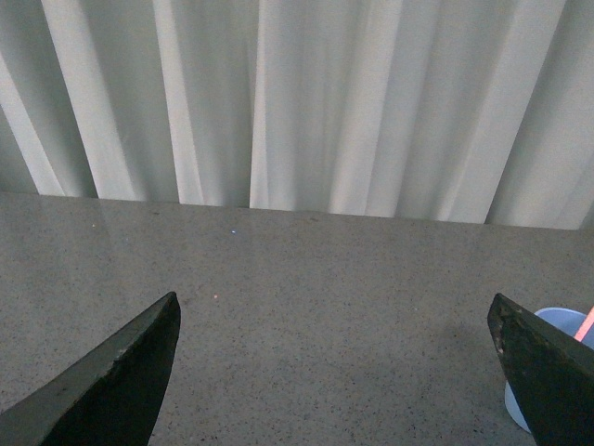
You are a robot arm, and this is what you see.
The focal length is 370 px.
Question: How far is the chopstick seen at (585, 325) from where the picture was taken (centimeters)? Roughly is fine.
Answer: 30

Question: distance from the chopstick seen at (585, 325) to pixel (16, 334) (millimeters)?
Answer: 567

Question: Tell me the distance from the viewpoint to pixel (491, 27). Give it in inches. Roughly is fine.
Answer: 19

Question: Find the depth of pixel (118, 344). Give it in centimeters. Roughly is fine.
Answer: 8

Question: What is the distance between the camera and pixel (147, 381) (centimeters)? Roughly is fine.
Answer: 8

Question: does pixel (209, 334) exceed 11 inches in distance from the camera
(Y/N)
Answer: Y

